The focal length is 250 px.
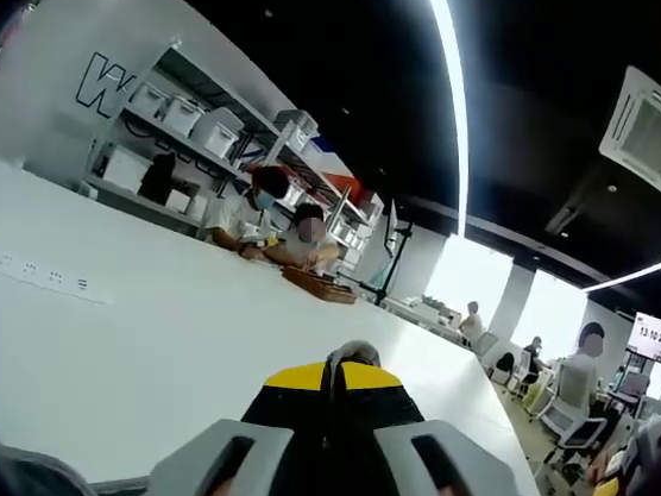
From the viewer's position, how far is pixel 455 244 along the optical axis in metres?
5.340

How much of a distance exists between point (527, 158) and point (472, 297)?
353.9cm

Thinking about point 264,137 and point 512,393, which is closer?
point 264,137

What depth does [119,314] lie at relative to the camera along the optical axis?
0.207 m

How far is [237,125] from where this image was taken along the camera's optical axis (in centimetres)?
187.4

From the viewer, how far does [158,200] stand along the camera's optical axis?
179.6cm

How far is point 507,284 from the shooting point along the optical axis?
4615 millimetres

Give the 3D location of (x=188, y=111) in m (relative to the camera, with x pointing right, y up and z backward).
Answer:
(-1.070, 1.035, -1.470)

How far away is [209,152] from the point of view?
1.749m

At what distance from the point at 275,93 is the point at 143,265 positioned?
122.89 inches

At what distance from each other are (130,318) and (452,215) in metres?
5.189

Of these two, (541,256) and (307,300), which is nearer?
(307,300)

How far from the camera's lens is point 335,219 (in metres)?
3.395

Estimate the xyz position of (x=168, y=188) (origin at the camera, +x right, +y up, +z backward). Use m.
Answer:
(-1.433, 0.529, -1.844)

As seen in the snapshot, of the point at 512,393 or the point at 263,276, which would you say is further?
the point at 512,393

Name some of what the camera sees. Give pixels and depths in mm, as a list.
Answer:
- long white table [125,346]: 169 mm
- brown tray [320,284]: 1028 mm

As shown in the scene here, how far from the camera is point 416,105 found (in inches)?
93.26

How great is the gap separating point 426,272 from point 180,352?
225.70 inches
